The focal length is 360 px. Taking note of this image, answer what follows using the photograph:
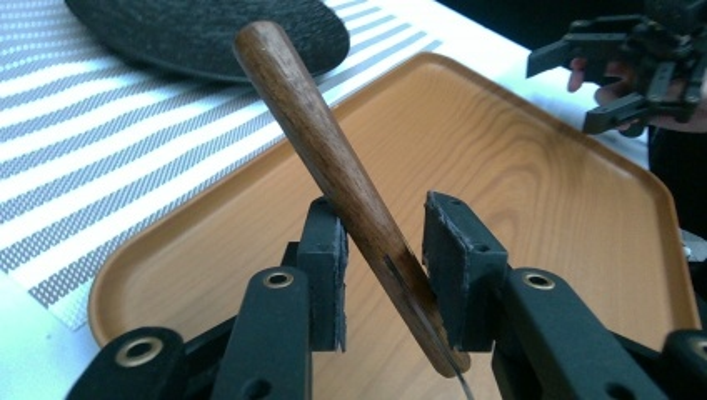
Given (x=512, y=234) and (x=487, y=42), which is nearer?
(x=512, y=234)

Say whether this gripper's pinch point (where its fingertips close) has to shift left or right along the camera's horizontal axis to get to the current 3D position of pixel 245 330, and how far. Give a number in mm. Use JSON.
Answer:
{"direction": "left", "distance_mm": 27}

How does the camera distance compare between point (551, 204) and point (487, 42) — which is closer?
point (551, 204)

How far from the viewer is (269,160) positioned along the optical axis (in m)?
0.211

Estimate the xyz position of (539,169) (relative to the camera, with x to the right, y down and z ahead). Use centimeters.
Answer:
(15.6, -2.6, 30.4)

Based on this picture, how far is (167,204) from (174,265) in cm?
3.9

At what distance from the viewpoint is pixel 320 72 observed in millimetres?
265

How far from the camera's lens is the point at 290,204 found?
0.201 meters

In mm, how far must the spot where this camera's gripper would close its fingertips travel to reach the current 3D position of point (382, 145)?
154

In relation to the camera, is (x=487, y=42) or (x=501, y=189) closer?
(x=501, y=189)

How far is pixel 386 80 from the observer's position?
314 millimetres

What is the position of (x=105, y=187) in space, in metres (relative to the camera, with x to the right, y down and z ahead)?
(-0.123, -0.006, 0.178)

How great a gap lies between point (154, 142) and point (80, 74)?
0.240 ft

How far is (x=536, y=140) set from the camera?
0.337m

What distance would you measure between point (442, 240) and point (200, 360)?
58 mm

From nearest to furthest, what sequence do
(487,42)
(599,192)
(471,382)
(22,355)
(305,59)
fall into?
1. (22,355)
2. (471,382)
3. (305,59)
4. (599,192)
5. (487,42)

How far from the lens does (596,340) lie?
5.5 centimetres

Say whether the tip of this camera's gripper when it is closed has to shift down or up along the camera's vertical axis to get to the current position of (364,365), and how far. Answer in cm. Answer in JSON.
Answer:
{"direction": "down", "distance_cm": 6.4}

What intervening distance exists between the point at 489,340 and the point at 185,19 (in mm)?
319

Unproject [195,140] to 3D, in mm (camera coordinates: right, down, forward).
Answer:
(-94, -36, 215)

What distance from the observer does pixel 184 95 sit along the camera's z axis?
23.7 centimetres

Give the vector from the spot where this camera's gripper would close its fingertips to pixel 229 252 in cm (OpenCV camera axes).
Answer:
(-6.8, 1.7, 5.7)

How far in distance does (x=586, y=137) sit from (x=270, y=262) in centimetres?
33.5

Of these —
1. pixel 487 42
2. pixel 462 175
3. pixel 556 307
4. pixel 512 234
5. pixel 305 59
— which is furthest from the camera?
pixel 487 42

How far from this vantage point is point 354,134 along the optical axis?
0.260 meters

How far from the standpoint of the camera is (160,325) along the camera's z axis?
0.141 metres

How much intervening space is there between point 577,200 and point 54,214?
0.340 meters
